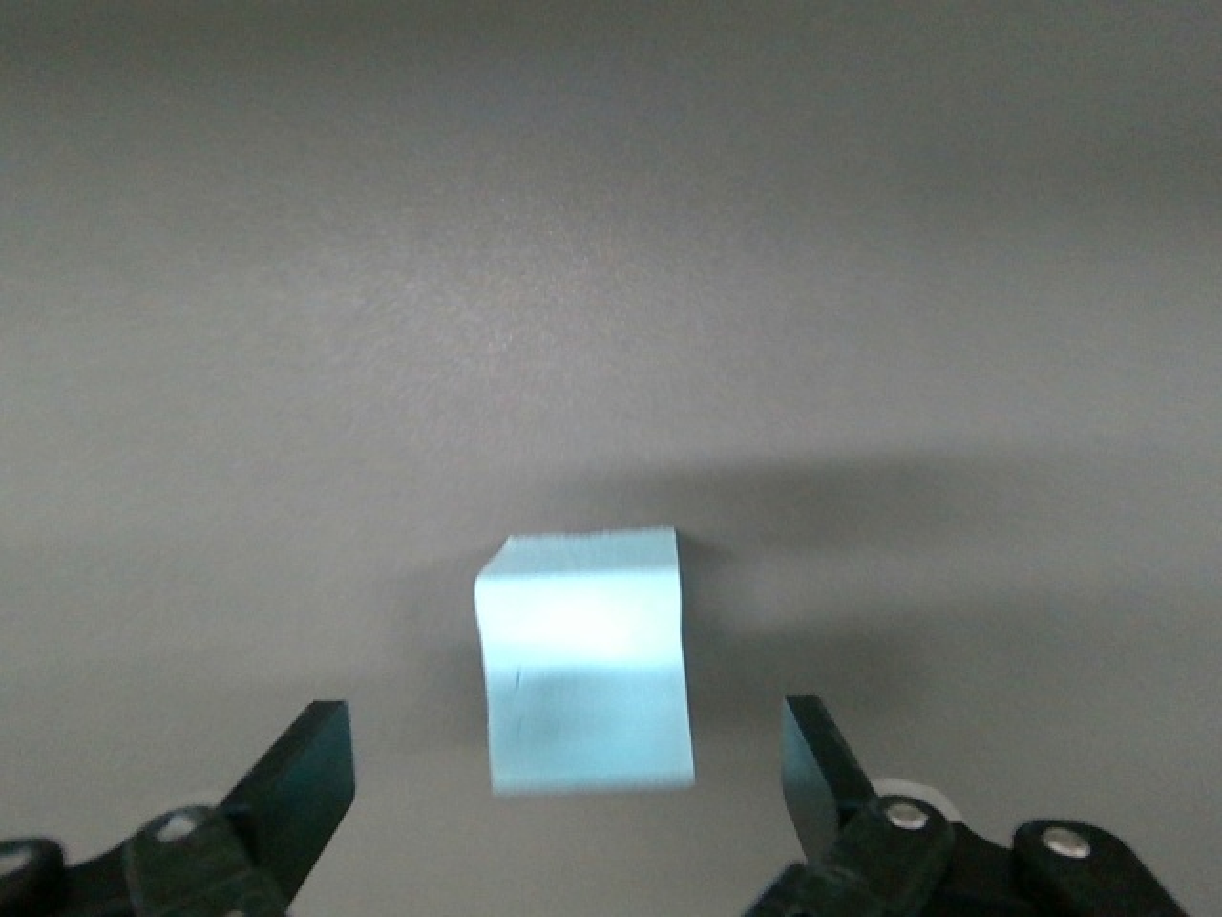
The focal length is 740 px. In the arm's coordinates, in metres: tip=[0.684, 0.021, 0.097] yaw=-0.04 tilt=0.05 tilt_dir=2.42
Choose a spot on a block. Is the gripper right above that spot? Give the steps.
Block: pixel (585, 660)
Going straight down, the gripper lands at: (585, 684)
Offset right in the picture ≈ 0.000 m
Offset up in the picture ≈ 0.007 m
Picture right, in the arm's axes = (cos(yaw), sin(yaw)) = (cos(-0.04), sin(-0.04)) = (0.999, -0.040)
Picture up, in the arm's axes = (-sin(yaw), cos(yaw)) = (0.040, 0.999)
Move = offset right × picture right + offset up × picture up = 0.000 × (0.999, -0.040) + 0.007 × (0.040, 0.999) = (0.000, 0.007) m
Target = tip + move = (0.684, 0.021) + (0.000, 0.007) = (0.684, 0.028) m
Distance to move = √(0.000² + 0.007²) = 0.007 m
Lined up (within 0.02 m)? 0.007 < 0.02, so yes
